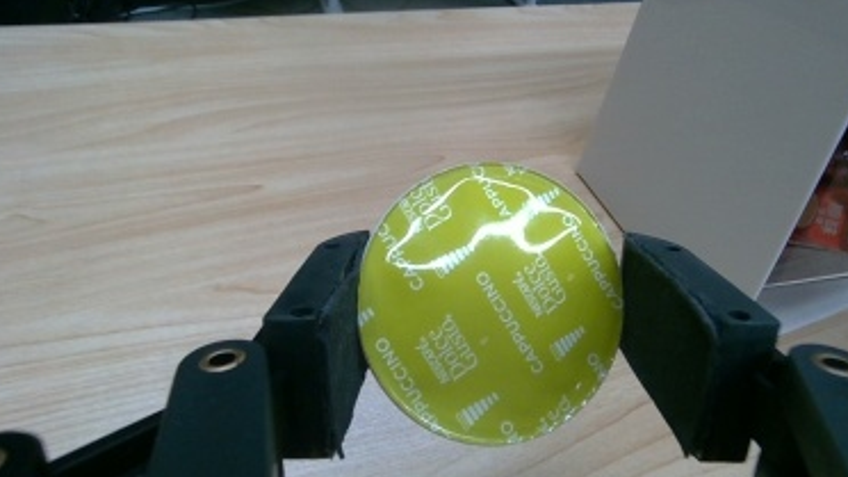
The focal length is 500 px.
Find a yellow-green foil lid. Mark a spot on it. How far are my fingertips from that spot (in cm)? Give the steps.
Where the fingertips would meet: pixel (489, 275), depth ≈ 11.4 cm
Yellow-green foil lid: pixel (488, 302), depth ≈ 8.3 cm
Ahead = object depth - fingertip depth = 8.3 - 11.4 = -3.1 cm
Right of the fingertips ≈ -0.3 cm
Down from the fingertips ≈ 0.3 cm
Total distance = sqrt(ahead^2 + right^2 + down^2) = sqrt((-3.1)^2 + (-0.3)^2 + 0.3^2) = 3.1 cm
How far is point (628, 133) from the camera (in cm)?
23.8
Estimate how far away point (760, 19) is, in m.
0.166
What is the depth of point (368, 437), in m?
0.175
